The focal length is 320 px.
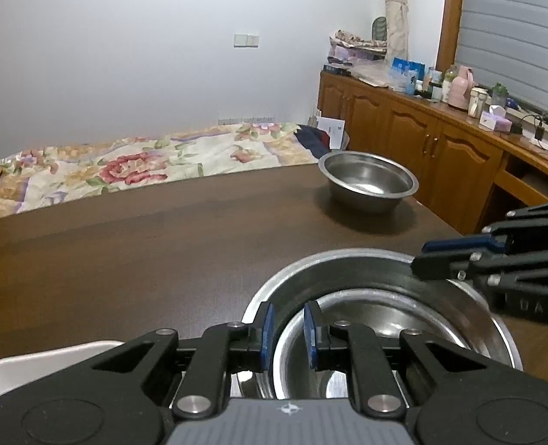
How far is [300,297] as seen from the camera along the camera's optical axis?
0.617 ft

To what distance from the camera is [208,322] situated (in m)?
0.23

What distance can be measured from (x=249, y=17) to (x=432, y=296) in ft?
6.83

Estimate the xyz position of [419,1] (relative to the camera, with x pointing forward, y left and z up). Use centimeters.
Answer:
(154.9, -90.4, 143.7)

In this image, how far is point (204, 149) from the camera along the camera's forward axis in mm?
1218

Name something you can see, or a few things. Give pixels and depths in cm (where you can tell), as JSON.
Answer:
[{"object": "larger steel bowl", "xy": [358, 268], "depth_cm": 20.4}, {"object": "small steel bowl", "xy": [368, 181], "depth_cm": 42.8}, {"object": "white plate", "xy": [15, 372]}, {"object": "bed", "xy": [136, 164], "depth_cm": 107.6}]

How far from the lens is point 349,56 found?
185.2 centimetres

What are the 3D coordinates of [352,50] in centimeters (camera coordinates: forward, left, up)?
(184.3, -49.8, 112.8)

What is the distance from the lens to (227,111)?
205.2cm

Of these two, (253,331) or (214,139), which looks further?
(214,139)

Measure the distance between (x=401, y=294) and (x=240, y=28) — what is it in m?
2.05

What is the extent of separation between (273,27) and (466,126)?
138.6 centimetres

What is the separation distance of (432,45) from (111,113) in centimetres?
202.1

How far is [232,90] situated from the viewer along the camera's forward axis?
78.11 inches

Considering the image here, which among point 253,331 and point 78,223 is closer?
point 253,331

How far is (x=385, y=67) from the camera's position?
1780 millimetres

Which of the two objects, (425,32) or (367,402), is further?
(425,32)

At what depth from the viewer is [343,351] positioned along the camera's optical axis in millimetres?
94
